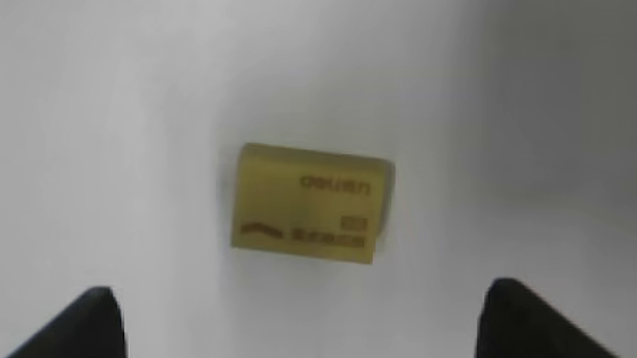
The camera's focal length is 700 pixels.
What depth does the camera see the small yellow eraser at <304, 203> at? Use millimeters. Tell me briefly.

The small yellow eraser at <304, 203> appears at a camera distance of 149 mm.

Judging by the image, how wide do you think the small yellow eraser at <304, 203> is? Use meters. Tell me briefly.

To grasp the small yellow eraser at <304, 203>, the gripper must open about 0.031 m.

